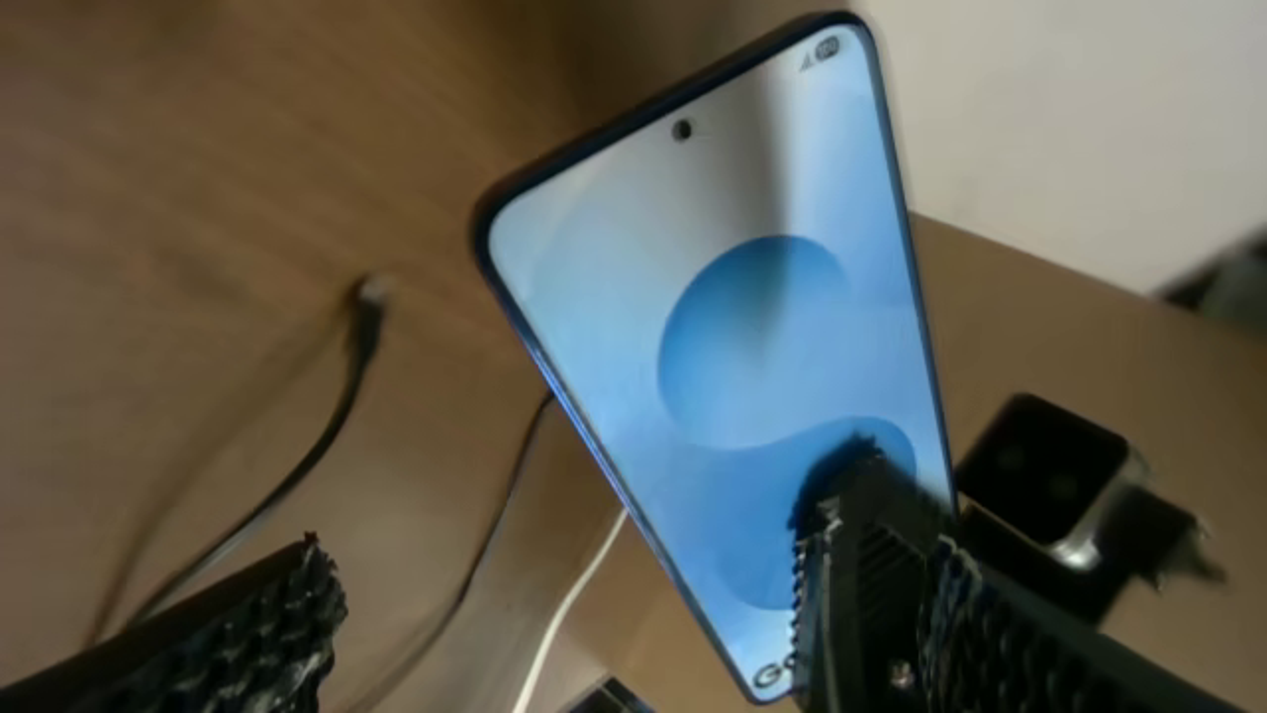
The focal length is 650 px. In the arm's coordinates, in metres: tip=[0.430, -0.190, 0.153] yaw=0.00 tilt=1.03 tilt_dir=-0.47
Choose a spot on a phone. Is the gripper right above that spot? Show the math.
Phone: at (697, 256)
Spot straight below the gripper: (91, 211)
Error right in the picture ≈ 0.048 m
Error up in the picture ≈ 0.020 m (as if seen from straight overhead; perspective puts the point's pixel below the landing spot)
Picture right, in the arm's axes = (cos(yaw), sin(yaw)) = (cos(0.00), sin(0.00)) = (1.000, 0.000)
Picture up, in the arm's axes = (-sin(yaw), cos(yaw)) = (0.000, 1.000)
Move = error right * picture right + error up * picture up = 0.048 * (1.000, 0.000) + 0.020 * (0.000, 1.000) = (0.048, 0.020) m
New position = tip + move = (0.430, -0.190) + (0.048, 0.020) = (0.478, -0.170) m
Length of the move = sqrt(0.048^2 + 0.020^2) = 0.052 m
Lined up (within 0.02 m)? 0.052 >= 0.02, so no
